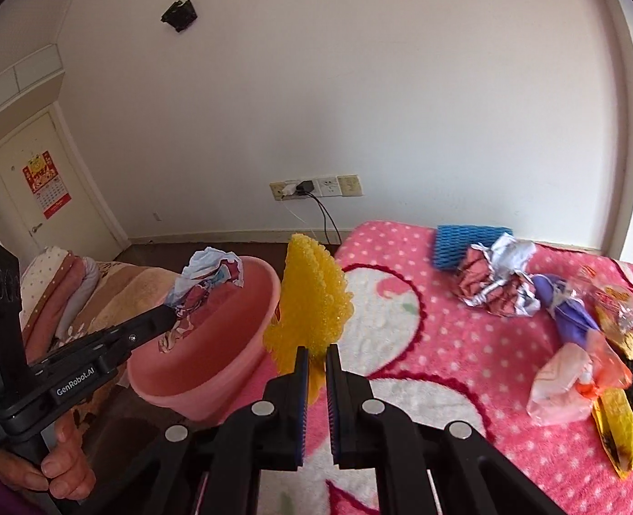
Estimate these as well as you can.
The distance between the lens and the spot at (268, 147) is 1.09 m.
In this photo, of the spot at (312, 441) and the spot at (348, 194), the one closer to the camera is the spot at (312, 441).
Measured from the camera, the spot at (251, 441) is 0.06 m away.
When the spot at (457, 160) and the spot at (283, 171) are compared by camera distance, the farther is the spot at (283, 171).
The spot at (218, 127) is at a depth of 1.13 m.
